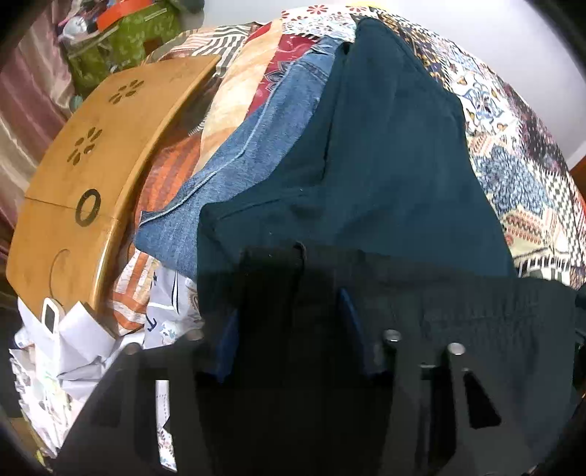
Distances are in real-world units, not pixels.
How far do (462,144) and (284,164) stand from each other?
0.228 m

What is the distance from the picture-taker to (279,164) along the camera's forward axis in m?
0.143

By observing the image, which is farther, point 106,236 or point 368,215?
point 106,236

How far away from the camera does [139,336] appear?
0.641 ft

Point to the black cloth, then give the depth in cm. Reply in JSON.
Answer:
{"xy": [271, 289], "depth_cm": 11.9}

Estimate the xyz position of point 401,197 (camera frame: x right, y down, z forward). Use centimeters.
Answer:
(7.8, -2.8, 15.1)

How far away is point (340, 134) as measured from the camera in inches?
5.71

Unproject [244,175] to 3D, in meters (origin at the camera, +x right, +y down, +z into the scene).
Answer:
(-0.032, -0.039, 0.140)

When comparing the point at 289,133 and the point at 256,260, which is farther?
the point at 289,133

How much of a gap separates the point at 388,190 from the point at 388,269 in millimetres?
55

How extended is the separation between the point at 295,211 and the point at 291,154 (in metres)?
0.045

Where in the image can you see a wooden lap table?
[103,154]

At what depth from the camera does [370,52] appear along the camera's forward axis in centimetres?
15.0

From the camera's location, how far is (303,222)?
12.9cm

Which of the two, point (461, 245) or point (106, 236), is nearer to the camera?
point (461, 245)

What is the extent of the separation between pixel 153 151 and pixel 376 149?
25.3 cm

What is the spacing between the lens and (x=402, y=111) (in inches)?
6.51

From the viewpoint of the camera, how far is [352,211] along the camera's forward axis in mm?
136

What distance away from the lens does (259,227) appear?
119mm
